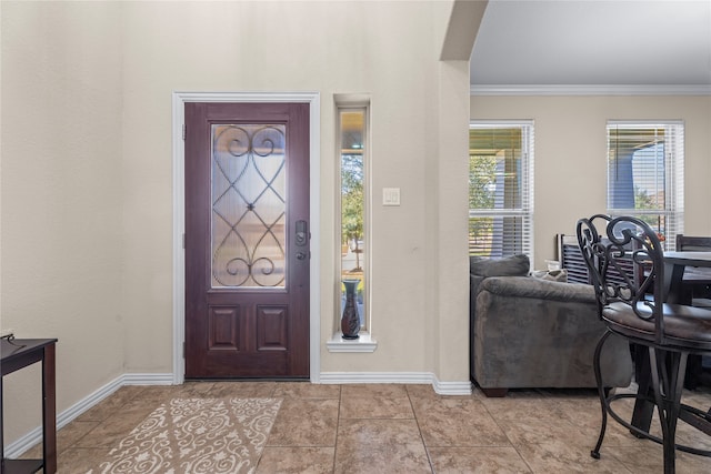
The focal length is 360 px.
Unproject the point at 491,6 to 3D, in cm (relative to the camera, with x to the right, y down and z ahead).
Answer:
(110, -186, 292)

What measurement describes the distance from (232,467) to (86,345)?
130 cm

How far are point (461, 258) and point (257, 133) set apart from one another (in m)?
1.68

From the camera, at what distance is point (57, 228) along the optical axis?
1987mm

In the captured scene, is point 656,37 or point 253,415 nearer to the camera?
point 253,415

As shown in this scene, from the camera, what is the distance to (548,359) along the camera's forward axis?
228 cm

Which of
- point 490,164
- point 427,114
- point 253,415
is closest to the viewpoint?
point 253,415

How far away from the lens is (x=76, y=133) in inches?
83.5

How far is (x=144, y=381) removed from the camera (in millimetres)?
2541

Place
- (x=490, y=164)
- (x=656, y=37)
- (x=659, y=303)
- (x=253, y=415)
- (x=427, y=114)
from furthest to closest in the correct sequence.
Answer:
1. (x=490, y=164)
2. (x=656, y=37)
3. (x=427, y=114)
4. (x=253, y=415)
5. (x=659, y=303)

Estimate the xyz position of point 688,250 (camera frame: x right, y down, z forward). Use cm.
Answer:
(292, 12, 319)

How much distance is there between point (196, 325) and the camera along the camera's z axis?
2580 mm

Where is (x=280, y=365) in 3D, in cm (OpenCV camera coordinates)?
(-53, 91, 257)

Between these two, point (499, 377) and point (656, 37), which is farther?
point (656, 37)

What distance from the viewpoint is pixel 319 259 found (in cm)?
257

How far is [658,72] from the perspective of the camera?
4.11 meters

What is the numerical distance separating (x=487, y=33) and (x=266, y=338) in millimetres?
3249

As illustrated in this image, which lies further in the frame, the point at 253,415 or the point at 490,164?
the point at 490,164

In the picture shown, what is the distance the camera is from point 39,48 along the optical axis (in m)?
1.89

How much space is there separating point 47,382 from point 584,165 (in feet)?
17.4

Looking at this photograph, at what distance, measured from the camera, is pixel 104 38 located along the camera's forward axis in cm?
237

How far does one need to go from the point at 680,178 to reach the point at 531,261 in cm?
215

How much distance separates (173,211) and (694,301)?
3.47 meters
